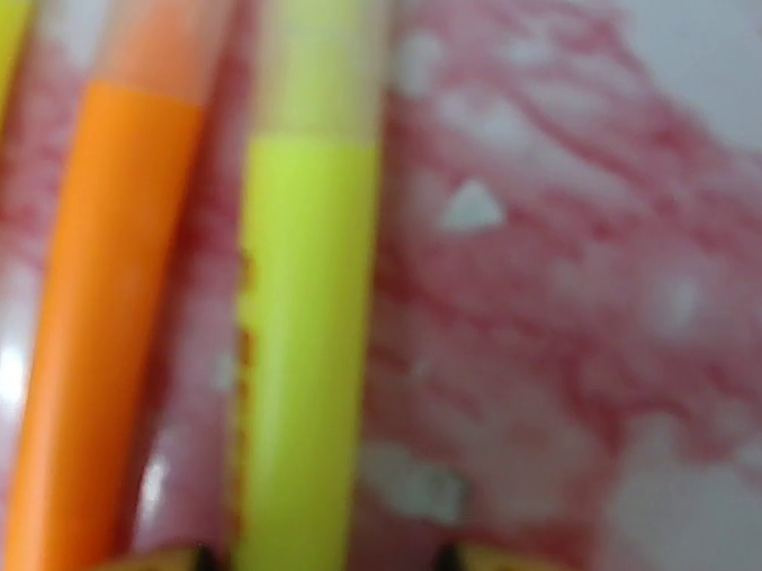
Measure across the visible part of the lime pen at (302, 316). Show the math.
Real size ≈ 1.5 cm
Opposite edges: (236, 311), (370, 322)
Size in pixels = √((370 - 236)² + (322 - 311)²) = 134 px
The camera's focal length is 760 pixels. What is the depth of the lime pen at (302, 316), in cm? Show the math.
Distance from the camera = focal length · real size / size in pixels = 760 · 1.5 / 134 = 8.5 cm
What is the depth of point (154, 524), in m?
0.099
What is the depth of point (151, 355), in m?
0.097
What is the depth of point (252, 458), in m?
0.082
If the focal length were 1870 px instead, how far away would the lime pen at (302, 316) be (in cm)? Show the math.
Distance from the camera = focal length · real size / size in pixels = 1870 · 1.5 / 134 = 20.9 cm
